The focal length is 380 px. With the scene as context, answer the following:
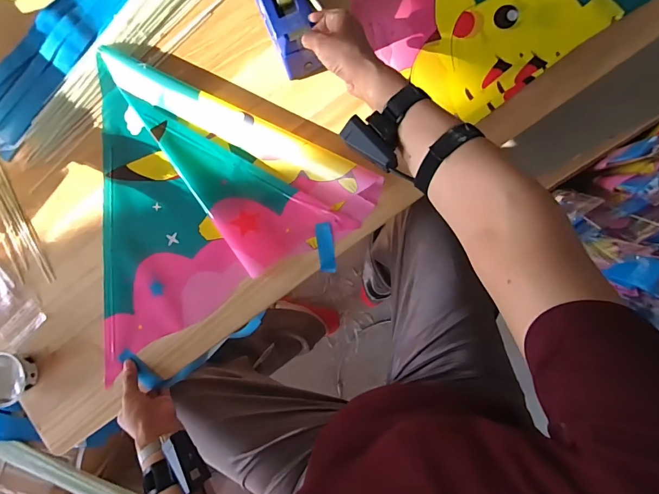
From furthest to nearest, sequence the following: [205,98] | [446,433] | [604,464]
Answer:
[205,98]
[446,433]
[604,464]

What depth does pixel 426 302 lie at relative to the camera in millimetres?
599

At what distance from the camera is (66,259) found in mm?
639

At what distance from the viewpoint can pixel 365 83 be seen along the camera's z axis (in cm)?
43.7

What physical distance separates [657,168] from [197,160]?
0.69 meters

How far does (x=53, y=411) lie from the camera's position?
640 millimetres

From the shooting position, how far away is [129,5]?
0.64 m

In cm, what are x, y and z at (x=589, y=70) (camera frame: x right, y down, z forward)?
(40.0, -27.1, 59.1)

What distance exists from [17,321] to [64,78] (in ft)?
1.38

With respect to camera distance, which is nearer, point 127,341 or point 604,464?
point 604,464

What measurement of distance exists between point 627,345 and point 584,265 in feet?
0.26

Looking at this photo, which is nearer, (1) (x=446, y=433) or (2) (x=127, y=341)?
(1) (x=446, y=433)

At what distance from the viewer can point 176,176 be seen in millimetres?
627

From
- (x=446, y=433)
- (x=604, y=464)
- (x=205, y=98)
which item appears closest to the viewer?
(x=604, y=464)

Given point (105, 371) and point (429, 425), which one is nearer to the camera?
point (429, 425)

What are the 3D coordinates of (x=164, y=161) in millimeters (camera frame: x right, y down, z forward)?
(-274, -141, 629)

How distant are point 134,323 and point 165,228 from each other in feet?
0.54

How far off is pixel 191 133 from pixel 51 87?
265 millimetres

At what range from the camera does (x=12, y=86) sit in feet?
2.13

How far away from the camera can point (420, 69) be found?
60.8 centimetres

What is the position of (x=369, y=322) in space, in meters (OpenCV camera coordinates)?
(0.121, 0.228, 1.155)

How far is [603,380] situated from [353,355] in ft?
3.19

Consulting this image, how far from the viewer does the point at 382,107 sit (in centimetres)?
42.3
